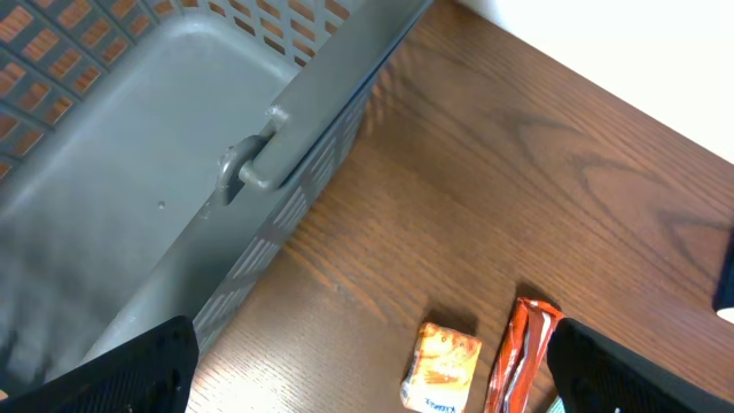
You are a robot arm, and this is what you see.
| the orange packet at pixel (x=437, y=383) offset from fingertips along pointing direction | 151 millimeters |
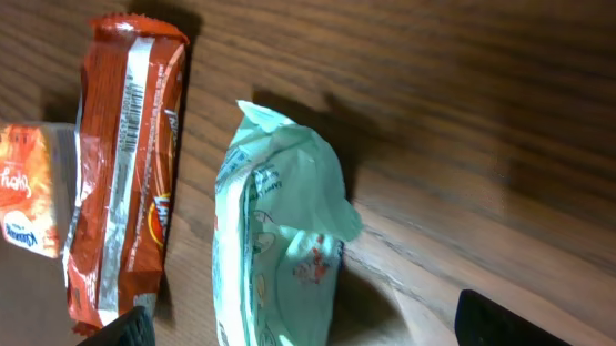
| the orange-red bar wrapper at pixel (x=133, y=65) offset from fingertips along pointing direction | 101 millimeters |
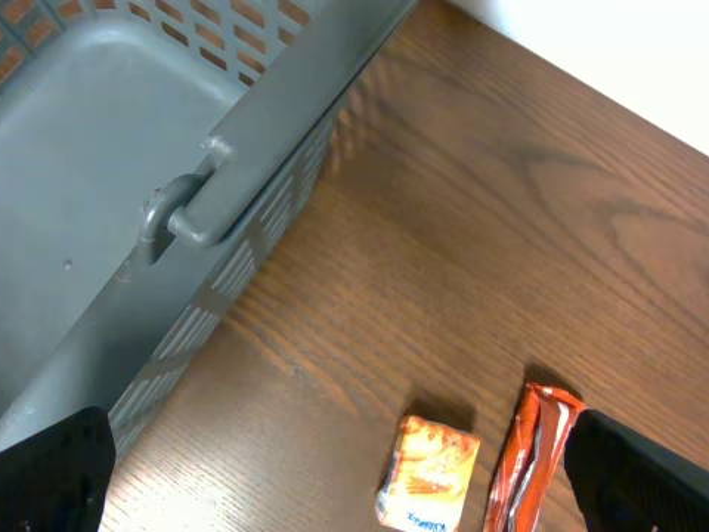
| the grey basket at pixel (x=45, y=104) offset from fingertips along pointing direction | 333 millimeters |
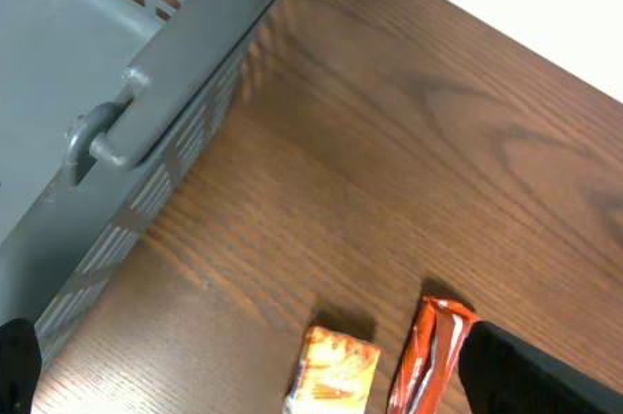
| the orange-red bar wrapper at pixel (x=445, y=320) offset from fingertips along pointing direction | 199 millimeters |
